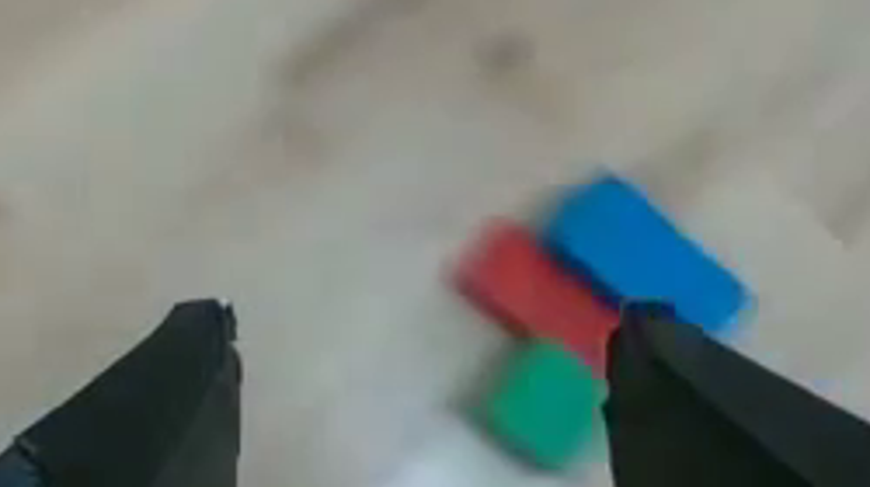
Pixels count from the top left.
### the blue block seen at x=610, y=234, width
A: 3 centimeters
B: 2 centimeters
A

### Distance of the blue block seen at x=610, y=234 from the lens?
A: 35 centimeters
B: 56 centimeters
A

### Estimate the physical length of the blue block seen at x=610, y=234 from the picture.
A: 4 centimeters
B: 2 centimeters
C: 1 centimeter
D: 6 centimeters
D

